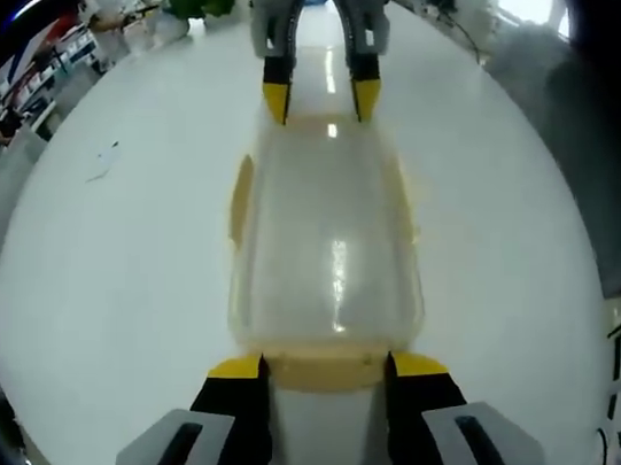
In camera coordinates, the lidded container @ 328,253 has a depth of 0.14 meters.
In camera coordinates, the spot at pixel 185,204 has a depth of 0.18 meters.
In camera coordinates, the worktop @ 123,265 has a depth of 0.16 meters.
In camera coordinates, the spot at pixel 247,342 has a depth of 0.13 meters.
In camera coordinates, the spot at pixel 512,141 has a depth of 0.20 meters.
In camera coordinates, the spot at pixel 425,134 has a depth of 0.20 meters.
